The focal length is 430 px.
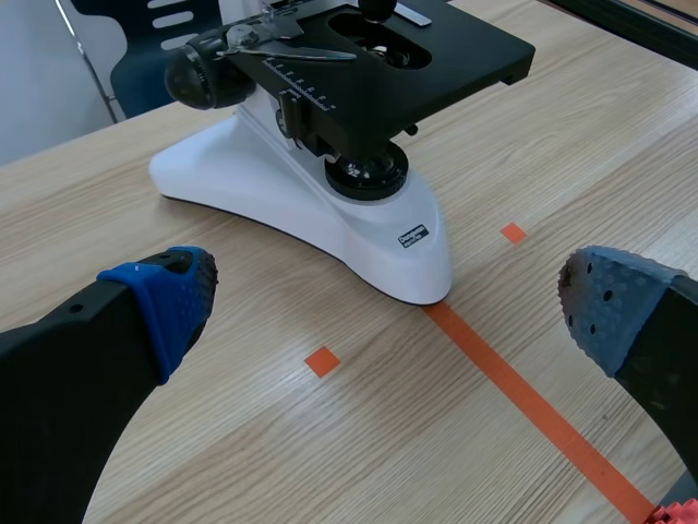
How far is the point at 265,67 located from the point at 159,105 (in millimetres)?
1079

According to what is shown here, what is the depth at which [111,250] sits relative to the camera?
1.270ft

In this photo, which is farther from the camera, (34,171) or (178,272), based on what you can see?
(34,171)

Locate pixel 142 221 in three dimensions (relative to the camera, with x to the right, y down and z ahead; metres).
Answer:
(-0.201, -0.047, 0.408)

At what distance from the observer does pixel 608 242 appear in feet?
1.305

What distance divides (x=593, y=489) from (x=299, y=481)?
0.624 feet

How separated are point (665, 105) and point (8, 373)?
68.4 centimetres

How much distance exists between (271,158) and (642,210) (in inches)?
14.37

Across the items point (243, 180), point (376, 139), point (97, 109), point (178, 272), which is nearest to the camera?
point (178, 272)

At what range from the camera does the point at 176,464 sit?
28.1 centimetres

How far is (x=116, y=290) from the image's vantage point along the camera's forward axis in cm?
8.1

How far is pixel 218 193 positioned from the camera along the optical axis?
0.379 m

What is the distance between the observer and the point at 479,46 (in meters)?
0.251

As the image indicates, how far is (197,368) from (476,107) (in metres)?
0.432

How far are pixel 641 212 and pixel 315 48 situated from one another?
1.184 feet

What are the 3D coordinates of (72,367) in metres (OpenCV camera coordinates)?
(-0.046, 0.016, 0.069)

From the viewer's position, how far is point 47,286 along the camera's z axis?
36.3cm

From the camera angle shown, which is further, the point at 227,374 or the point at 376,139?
the point at 227,374

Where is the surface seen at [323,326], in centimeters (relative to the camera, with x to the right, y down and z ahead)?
(-2.3, 4.6, 34.3)

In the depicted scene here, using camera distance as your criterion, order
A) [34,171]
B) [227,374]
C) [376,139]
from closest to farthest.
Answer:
[376,139], [227,374], [34,171]

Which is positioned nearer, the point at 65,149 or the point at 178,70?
the point at 178,70

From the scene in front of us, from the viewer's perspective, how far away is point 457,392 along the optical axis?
0.312 m

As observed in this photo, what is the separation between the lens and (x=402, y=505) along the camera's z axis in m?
0.268
